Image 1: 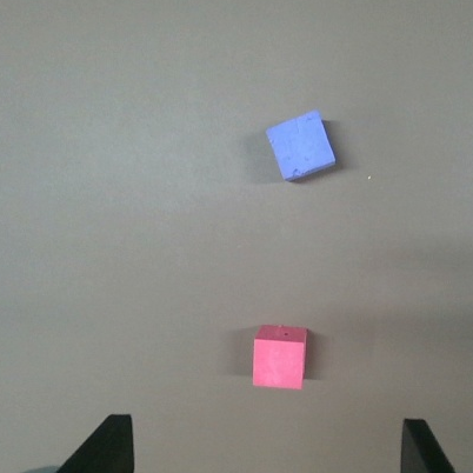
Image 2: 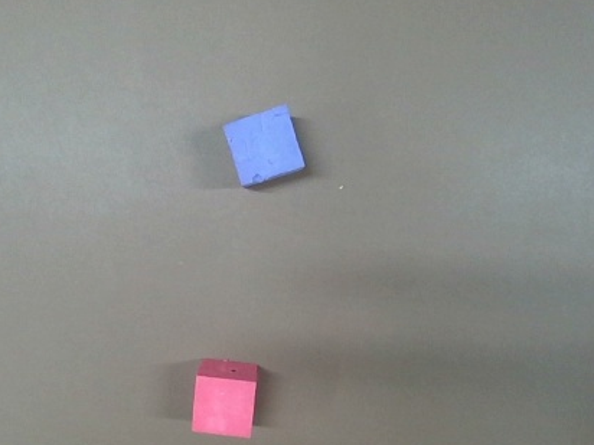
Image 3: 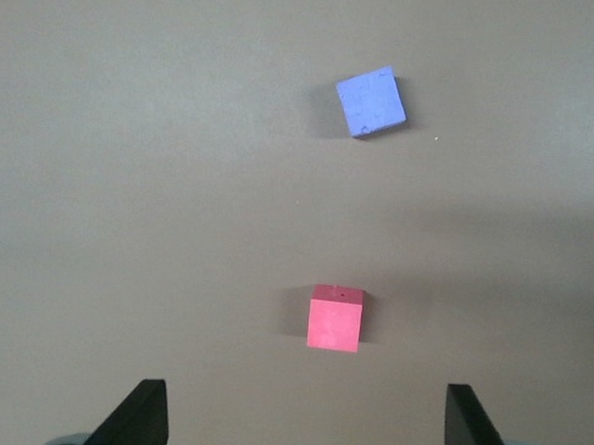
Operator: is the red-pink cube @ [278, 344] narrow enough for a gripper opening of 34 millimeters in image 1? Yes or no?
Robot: no
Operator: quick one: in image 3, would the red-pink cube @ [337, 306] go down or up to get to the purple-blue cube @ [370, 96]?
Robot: up
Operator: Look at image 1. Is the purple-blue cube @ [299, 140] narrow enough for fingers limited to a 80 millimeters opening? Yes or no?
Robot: yes
